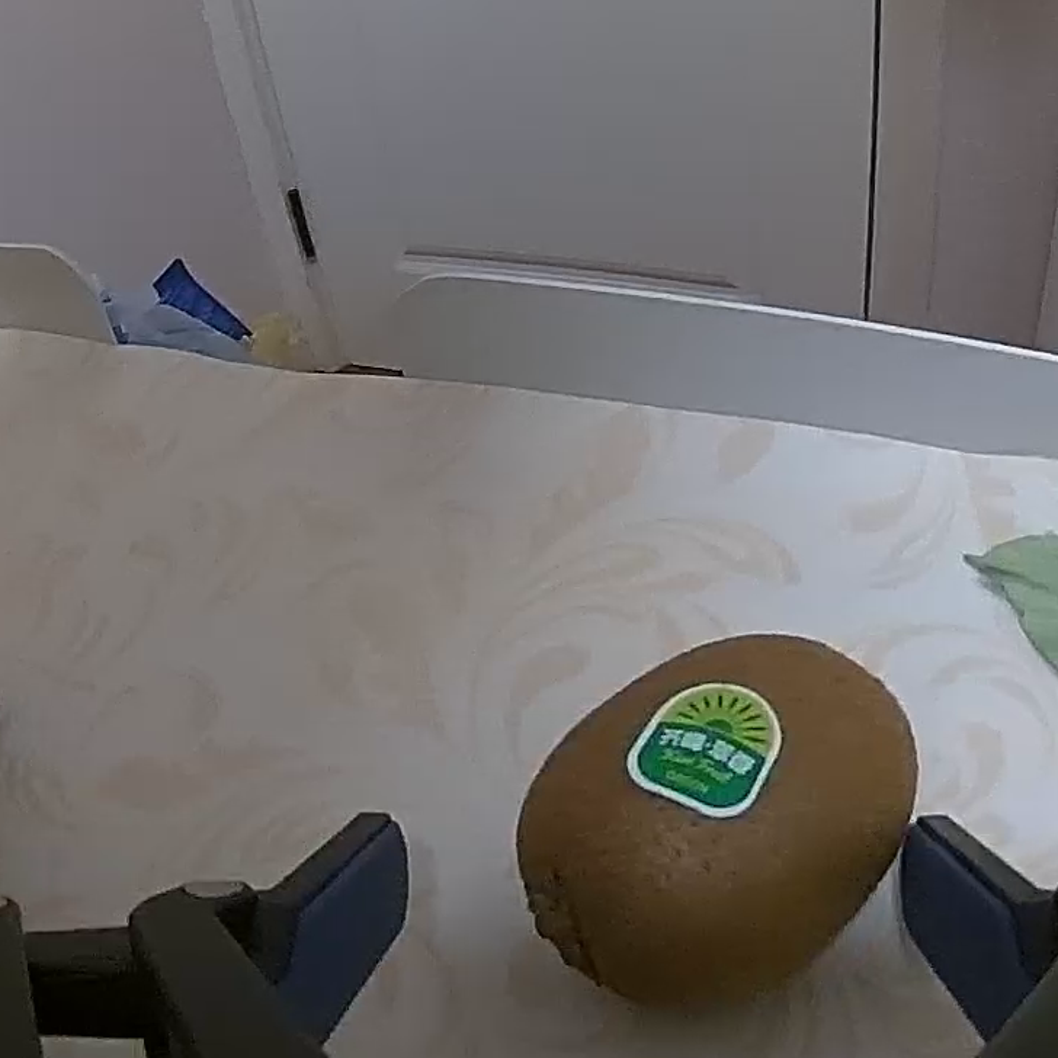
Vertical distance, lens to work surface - 15.9 cm
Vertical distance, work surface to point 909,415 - 1.6 cm
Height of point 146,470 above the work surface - 0.0 cm
